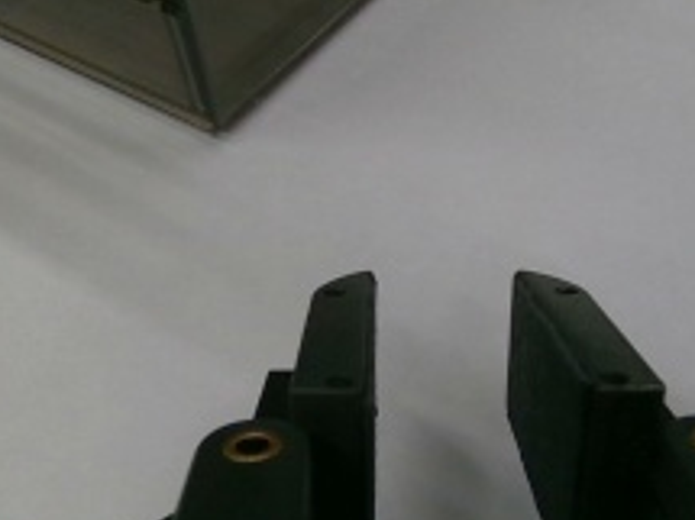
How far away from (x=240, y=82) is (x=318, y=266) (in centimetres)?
5.1

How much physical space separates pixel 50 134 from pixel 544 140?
0.120 meters

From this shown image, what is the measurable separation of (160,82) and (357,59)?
5.1 centimetres

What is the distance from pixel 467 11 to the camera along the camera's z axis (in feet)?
0.643

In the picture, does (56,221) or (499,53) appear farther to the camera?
(499,53)

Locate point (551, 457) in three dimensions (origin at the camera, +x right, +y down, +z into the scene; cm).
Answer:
(2.3, 2.3, 7.9)

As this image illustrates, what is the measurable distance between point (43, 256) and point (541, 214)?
10.8 centimetres

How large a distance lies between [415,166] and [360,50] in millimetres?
45

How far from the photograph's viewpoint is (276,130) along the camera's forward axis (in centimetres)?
17.2

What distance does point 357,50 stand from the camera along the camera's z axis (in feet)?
0.619

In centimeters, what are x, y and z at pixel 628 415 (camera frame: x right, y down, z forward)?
(2.8, 1.5, 6.8)

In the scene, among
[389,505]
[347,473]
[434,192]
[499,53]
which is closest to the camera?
[347,473]

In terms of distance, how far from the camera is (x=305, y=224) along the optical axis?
15.4 cm

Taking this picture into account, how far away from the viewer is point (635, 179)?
156 millimetres

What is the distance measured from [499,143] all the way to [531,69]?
29 millimetres

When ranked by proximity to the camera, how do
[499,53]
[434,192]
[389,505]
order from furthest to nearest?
[499,53]
[434,192]
[389,505]

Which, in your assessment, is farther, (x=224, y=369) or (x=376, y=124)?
(x=376, y=124)

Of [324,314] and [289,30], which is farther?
[289,30]

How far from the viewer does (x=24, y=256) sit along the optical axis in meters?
0.155

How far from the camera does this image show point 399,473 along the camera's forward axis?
120mm

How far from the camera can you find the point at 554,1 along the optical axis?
0.644ft

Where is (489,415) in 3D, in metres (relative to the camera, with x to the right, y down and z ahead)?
(0.026, 0.028, 0.125)

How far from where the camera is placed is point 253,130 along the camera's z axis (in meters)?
0.172
